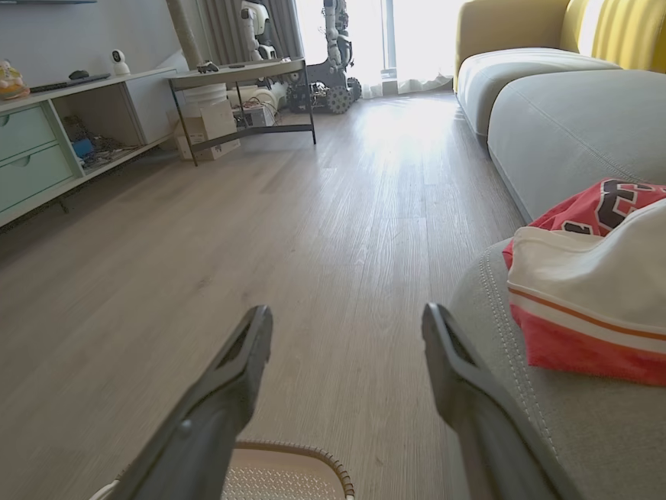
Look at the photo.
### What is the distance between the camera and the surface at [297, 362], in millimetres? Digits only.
798

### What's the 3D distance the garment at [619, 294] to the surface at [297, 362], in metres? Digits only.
0.653

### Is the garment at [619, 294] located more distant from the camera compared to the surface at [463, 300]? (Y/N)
N

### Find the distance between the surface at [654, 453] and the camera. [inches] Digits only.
8.4

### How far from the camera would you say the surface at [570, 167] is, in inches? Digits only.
29.2

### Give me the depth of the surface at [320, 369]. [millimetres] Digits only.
773

